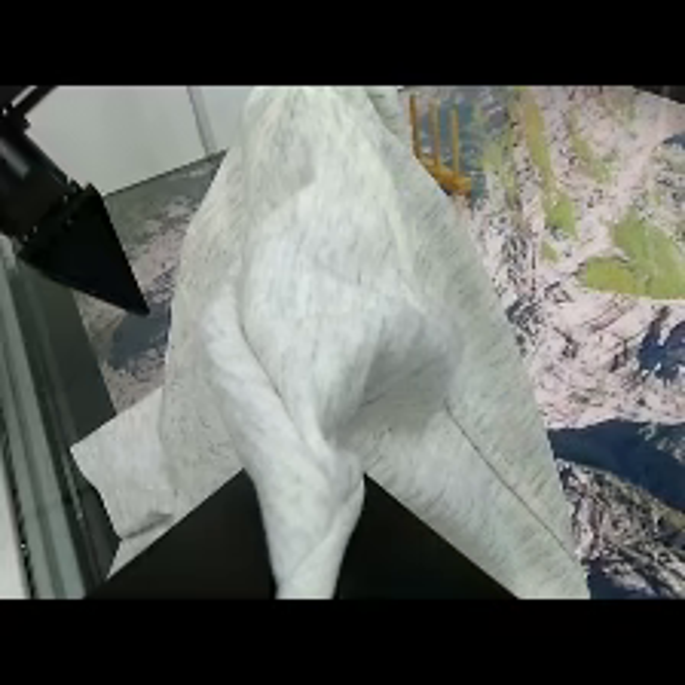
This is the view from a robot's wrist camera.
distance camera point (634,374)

635 millimeters

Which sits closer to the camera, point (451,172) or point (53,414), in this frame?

point (53,414)

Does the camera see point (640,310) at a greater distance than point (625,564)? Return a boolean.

true

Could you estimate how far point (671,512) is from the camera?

526 millimeters

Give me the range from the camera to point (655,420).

593 millimeters

